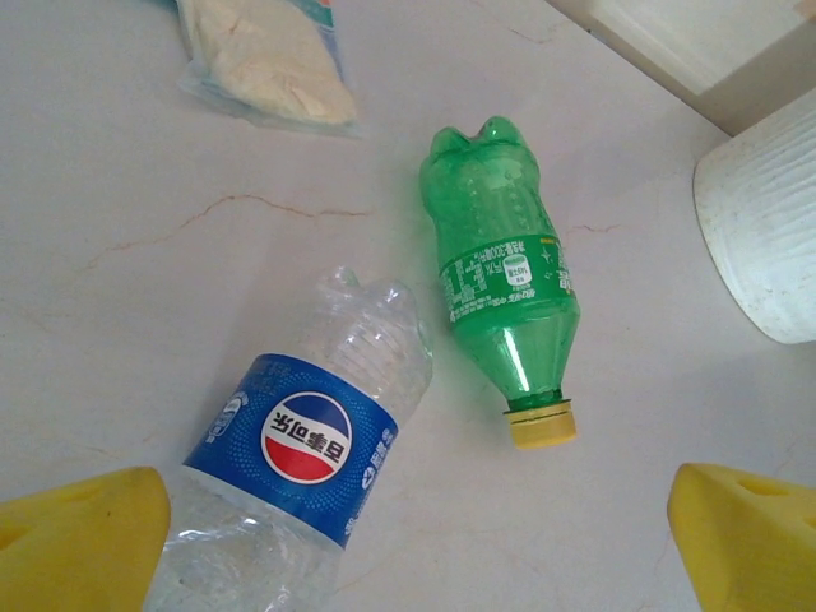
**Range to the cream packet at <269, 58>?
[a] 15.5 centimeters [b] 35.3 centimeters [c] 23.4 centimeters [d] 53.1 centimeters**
[c]

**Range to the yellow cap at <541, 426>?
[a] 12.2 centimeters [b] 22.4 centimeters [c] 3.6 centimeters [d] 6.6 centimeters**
[b]

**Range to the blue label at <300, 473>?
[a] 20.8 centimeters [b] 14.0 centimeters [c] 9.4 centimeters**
[b]

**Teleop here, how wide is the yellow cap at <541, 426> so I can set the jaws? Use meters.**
0.016 meters

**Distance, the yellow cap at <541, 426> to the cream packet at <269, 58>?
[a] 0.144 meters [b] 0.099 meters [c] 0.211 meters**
[c]

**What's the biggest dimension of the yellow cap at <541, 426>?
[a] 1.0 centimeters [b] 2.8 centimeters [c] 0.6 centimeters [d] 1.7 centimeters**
[b]

